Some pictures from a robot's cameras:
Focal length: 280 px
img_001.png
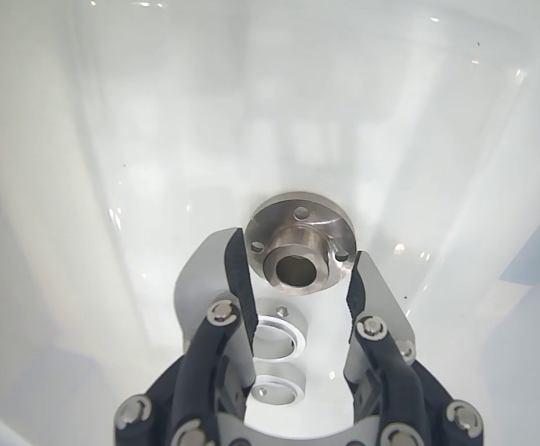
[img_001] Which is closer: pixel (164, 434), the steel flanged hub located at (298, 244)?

pixel (164, 434)

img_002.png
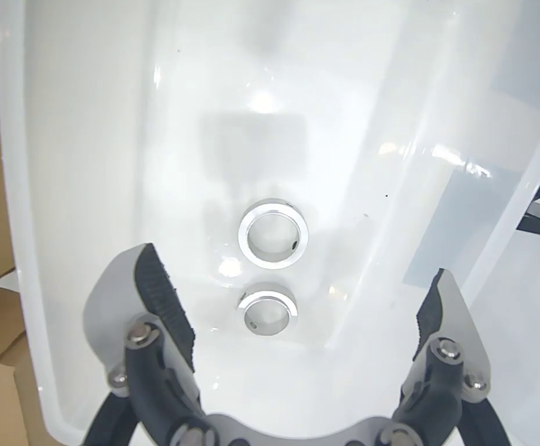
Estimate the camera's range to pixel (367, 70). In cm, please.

17.5

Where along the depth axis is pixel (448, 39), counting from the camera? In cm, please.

16.9

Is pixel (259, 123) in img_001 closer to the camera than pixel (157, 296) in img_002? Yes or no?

No.

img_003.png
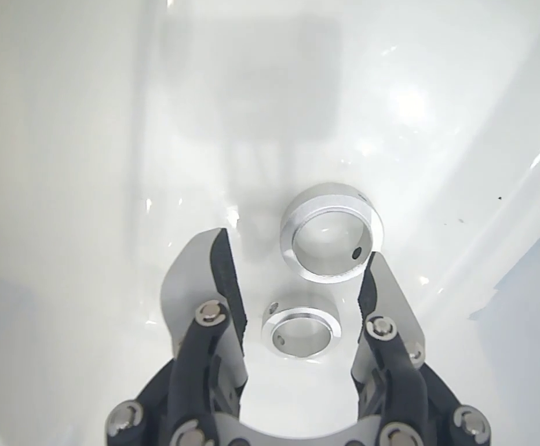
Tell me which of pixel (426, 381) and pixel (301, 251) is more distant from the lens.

pixel (301, 251)

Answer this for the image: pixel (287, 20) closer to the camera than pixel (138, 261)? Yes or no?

Yes.

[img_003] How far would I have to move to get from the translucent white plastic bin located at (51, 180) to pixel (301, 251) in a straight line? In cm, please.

12.5

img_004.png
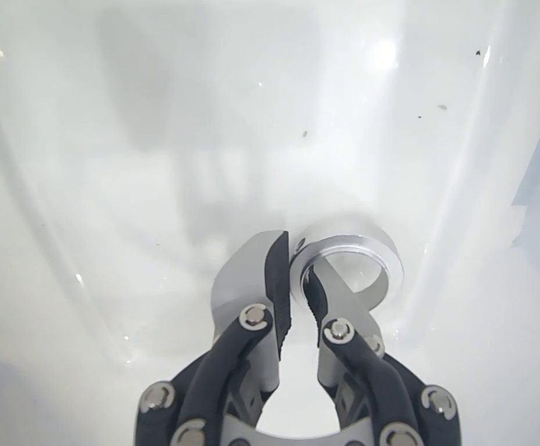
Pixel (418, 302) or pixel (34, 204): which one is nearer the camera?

pixel (34, 204)

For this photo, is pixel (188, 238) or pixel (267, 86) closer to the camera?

pixel (267, 86)

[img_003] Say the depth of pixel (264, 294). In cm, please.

16.4

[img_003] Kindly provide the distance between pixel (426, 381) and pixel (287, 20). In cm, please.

12.9

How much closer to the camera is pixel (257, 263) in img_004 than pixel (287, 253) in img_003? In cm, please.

2.9

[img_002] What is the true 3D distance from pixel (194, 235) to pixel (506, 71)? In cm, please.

24.0

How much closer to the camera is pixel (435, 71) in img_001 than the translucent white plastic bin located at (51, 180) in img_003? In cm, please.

4.3

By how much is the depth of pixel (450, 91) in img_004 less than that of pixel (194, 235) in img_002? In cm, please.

10.6

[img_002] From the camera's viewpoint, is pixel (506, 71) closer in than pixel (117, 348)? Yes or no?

No.

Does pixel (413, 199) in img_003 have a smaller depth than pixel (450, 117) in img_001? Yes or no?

No.

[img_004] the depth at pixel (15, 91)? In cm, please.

9.6

